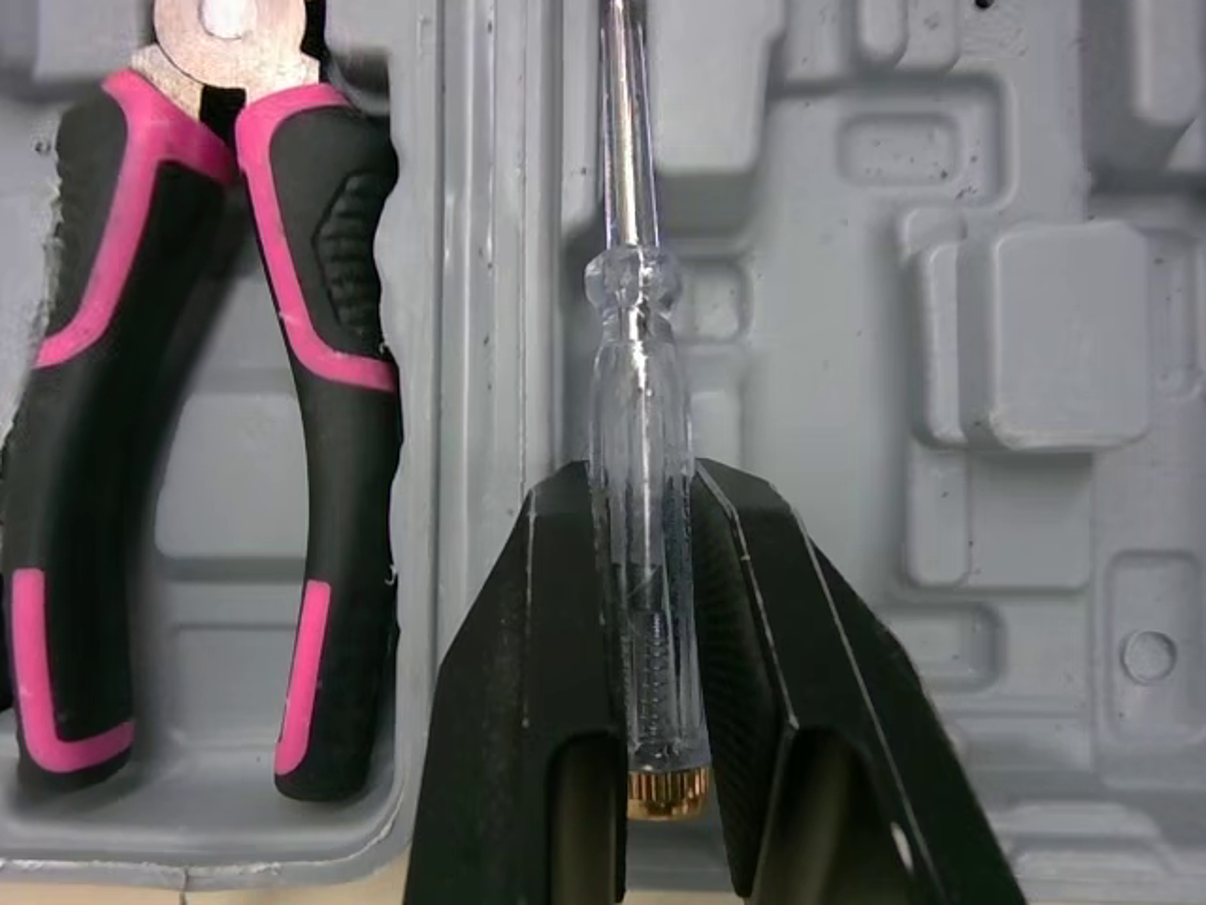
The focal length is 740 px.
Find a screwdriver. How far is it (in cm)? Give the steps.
Position in the image: (628, 357)
Opposite edges: (592, 412), (688, 406)
Size in the image = √((688 - 592)² + (412 - 406)²) = 96 px
Physical size ≈ 1.3 cm
Distance from the camera = focal length × physical size / size in the image = 740 × 1.3 / 96 = 10.0 cm
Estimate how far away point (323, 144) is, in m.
0.099
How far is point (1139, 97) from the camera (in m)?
0.105
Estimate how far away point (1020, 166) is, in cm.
11.3
